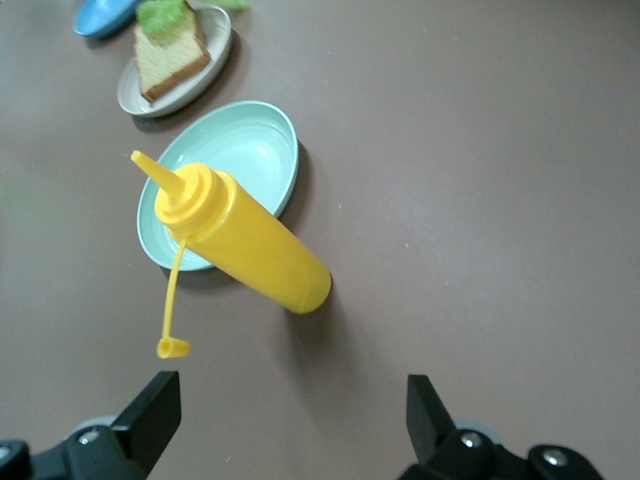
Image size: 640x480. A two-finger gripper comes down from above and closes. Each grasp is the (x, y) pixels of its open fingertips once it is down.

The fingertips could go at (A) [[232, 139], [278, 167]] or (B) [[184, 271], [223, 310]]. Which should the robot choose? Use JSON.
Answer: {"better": "B", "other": "misses"}

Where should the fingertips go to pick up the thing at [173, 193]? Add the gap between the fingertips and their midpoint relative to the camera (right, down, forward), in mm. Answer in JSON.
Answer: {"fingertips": [[152, 248], [190, 144]], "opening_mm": 64, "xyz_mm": [-79, -25, 203]}

